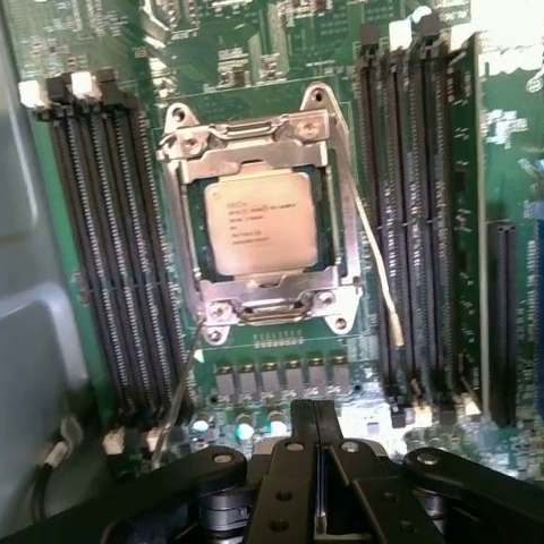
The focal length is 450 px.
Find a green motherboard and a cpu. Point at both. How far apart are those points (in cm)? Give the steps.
Green motherboard: at (256, 44), depth ≈ 17.1 cm
Cpu: at (258, 219), depth ≈ 17.9 cm
Gap across the image ≈ 6.7 cm
Depth gap = 17.9 - 17.1 = 0.8 cm
Distance = sqrt(gap across the image^2 + depth gap^2) = sqrt(6.7^2 + 0.8^2) = 6.7 cm
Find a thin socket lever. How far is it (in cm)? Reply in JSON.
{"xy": [377, 262], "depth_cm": 18.7}
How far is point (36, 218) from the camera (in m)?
0.185
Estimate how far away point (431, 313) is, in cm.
18.9
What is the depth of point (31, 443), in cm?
17.3
